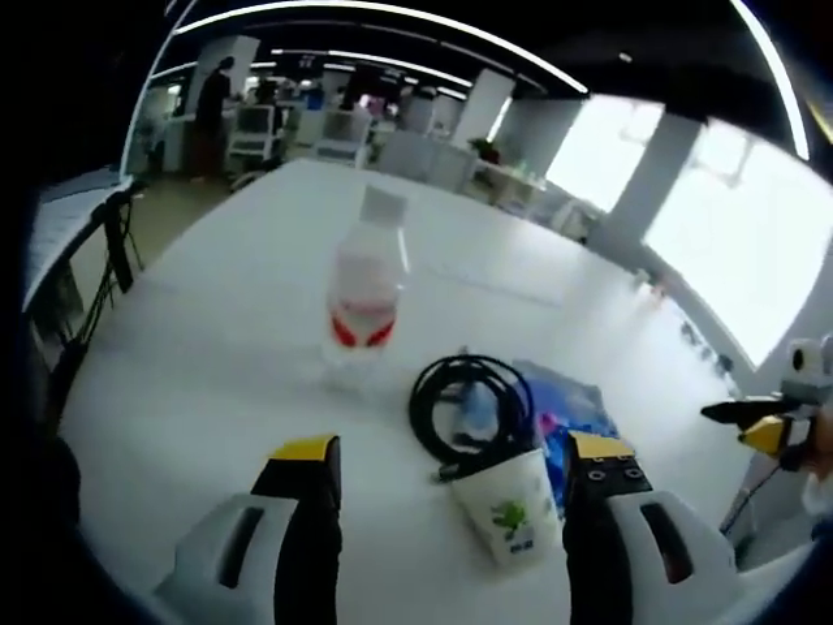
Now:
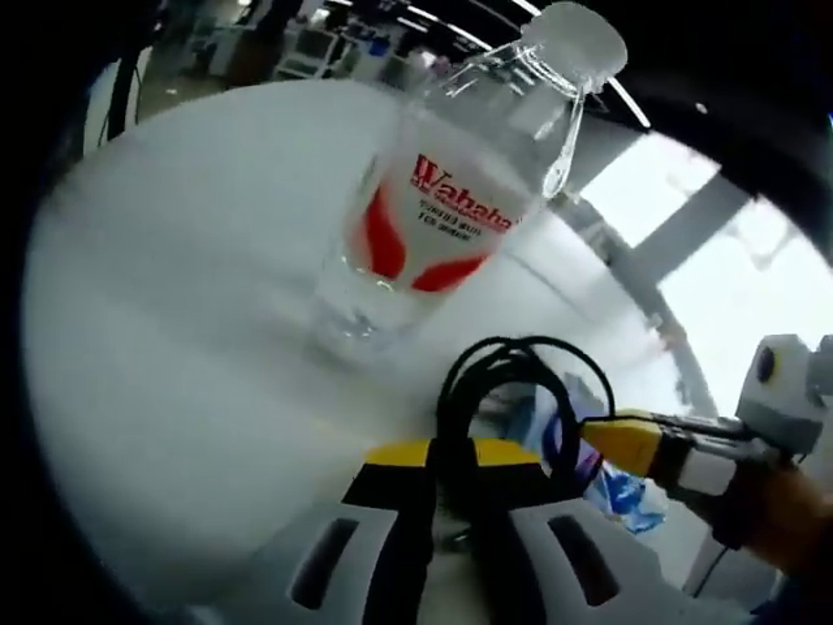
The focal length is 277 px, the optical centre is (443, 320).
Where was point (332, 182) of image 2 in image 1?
[312, 277]
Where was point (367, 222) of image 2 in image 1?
[333, 325]
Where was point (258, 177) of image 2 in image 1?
[261, 290]
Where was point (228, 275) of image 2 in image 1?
[270, 361]
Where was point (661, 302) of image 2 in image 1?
[648, 255]
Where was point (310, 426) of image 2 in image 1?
[338, 428]
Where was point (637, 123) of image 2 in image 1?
[574, 91]
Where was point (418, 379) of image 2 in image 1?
[396, 391]
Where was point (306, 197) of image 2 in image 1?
[298, 295]
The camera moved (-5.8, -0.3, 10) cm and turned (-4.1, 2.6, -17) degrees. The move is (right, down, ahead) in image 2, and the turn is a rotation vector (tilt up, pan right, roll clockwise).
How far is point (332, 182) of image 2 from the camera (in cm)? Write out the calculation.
Same point in image 1: (312, 277)
Lens distortion: too large to triangulate
Depth by eye ≈ 22.1 cm
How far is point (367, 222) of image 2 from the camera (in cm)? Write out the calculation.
Same point in image 1: (333, 325)
Lens distortion: small
Without the rotation = (333, 325) rotated by (4.1, -2.6, 17) degrees = (324, 270)
Disparity in y = 270 - 222 = 48 px
Pixels from centre = 270 - 320 = -50 px
Depth = (focal length · move down - pixels from centre · move ahead) / disparity = (277 · (-0.3) - (-50) · 10) / 48 = (-83.1 - (-500)) / 48 = 416.9 / 48 = 8.7 cm
